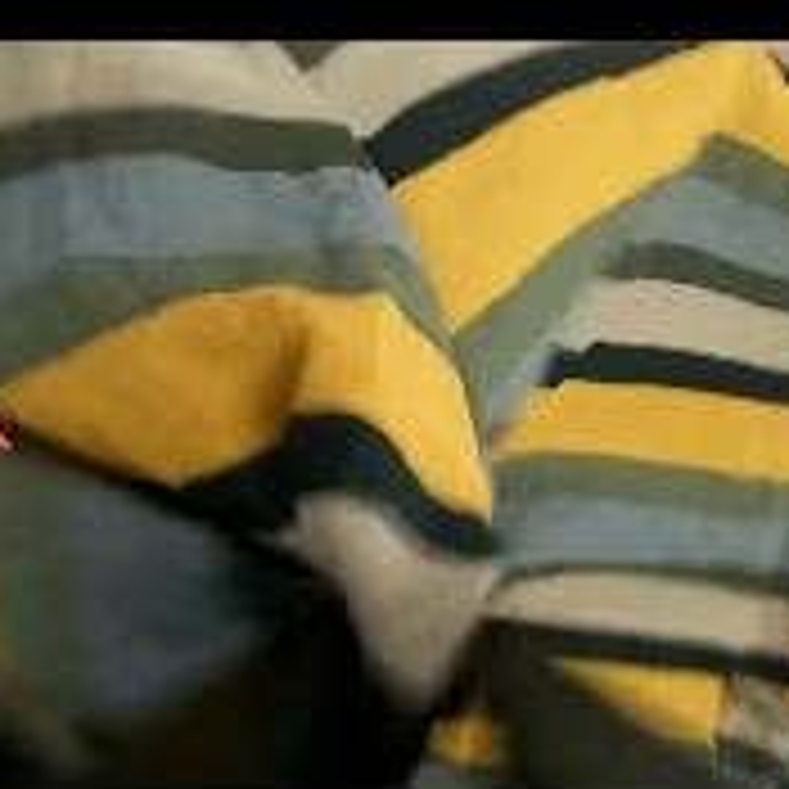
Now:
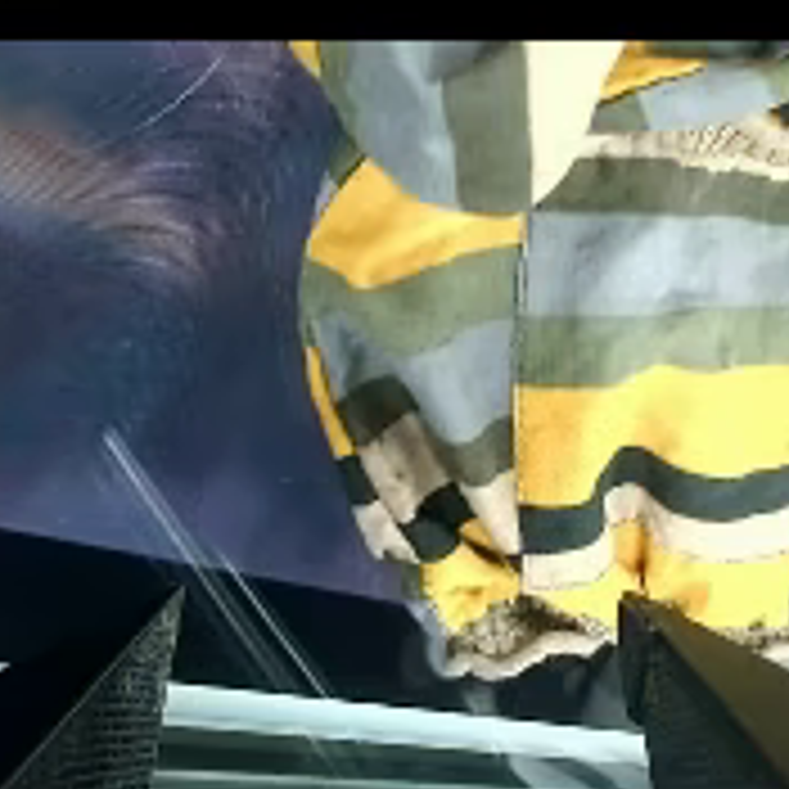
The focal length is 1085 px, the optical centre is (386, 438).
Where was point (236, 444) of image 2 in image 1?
out of view
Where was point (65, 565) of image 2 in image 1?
out of view
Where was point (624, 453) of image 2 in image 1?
out of view
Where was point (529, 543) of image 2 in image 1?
out of view
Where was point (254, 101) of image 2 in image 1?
out of view
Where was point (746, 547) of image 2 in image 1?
out of view
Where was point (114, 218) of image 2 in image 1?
out of view
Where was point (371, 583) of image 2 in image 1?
out of view
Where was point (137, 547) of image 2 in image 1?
out of view
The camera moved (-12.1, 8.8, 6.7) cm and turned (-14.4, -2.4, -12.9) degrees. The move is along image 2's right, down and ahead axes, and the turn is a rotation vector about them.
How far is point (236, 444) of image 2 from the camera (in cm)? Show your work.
Match in image 1: out of view, so can't triangulate
Depth: about 25.4 cm
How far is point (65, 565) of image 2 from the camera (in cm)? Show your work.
Match in image 1: out of view, so can't triangulate
Depth: about 24.5 cm
